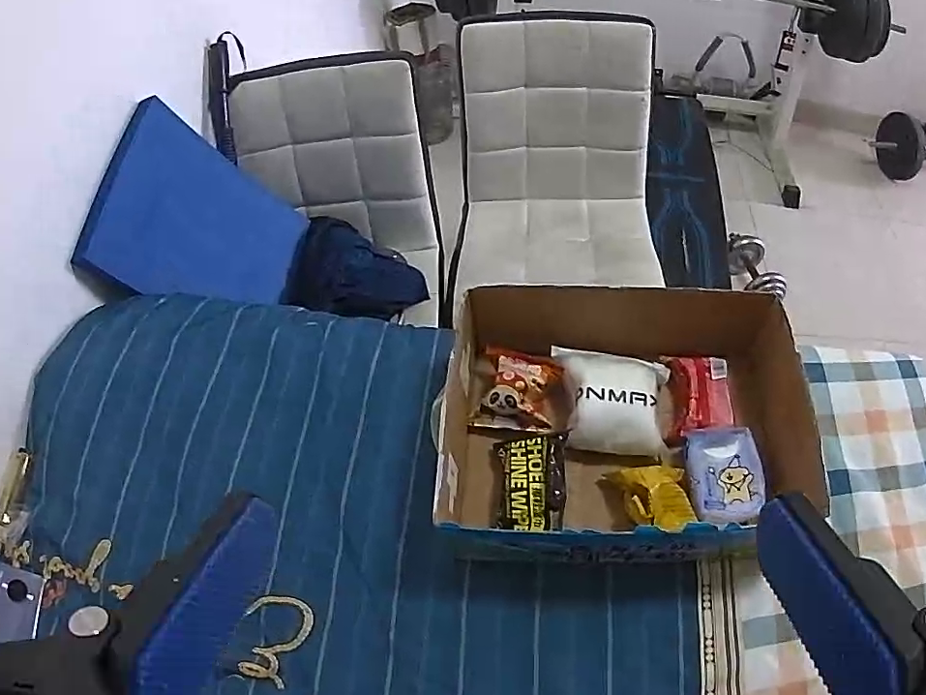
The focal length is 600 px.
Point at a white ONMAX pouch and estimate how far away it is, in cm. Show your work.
Location: (614, 404)
Edges: (604, 453), (615, 355)
Size in the image = √((615 - 604)² + (453 - 355)²) = 99 px
True size ≈ 9.7 cm
Distance from the camera = focal length × true size / size in the image = 600 × 9.7 / 99 = 58.8 cm
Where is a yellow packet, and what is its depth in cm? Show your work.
Location: (649, 493)
Edges: (623, 508), (684, 488)
Size in the image = √((684 - 623)² + (508 - 488)²) = 64 px
True size ≈ 5.6 cm
Distance from the camera = focal length × true size / size in the image = 600 × 5.6 / 64 = 52.5 cm
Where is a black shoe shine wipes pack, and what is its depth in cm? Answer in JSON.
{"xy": [528, 482], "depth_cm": 53.0}
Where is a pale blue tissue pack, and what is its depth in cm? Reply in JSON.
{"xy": [720, 474], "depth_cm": 50.9}
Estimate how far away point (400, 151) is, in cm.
108.4
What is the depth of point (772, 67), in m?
2.127
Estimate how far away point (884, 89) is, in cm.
215.6
